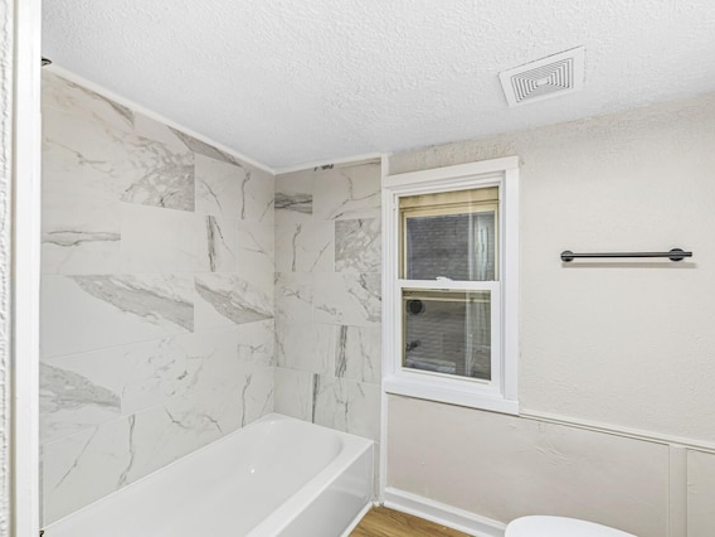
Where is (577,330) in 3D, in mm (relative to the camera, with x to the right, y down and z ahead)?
(1015, 288, 1635)

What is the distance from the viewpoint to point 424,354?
209cm

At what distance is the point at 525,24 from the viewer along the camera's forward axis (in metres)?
1.07

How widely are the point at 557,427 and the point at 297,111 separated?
1.93 m

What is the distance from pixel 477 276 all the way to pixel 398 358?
679mm

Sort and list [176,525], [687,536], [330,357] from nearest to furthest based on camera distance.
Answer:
[687,536] → [176,525] → [330,357]

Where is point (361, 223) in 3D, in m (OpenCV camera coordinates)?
(0.03, -0.28, 2.18)

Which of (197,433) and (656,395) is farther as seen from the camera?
(197,433)

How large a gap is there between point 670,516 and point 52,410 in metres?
2.54

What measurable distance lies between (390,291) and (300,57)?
4.30 feet

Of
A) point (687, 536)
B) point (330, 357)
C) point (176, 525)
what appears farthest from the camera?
point (330, 357)

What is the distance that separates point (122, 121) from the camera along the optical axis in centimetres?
160

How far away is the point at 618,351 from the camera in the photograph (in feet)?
5.11

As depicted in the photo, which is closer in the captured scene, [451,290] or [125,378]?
[125,378]

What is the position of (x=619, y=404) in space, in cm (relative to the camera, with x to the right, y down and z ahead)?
(115, 59, 155)

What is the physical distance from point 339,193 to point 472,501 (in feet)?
6.20

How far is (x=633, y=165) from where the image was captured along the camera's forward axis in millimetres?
1544

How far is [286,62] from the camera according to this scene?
128cm

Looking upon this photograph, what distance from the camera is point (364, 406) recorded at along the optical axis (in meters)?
2.16

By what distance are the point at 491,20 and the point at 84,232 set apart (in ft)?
5.63

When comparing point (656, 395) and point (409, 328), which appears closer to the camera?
point (656, 395)

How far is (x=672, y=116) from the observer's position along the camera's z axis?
149 centimetres

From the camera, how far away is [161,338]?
1771 mm
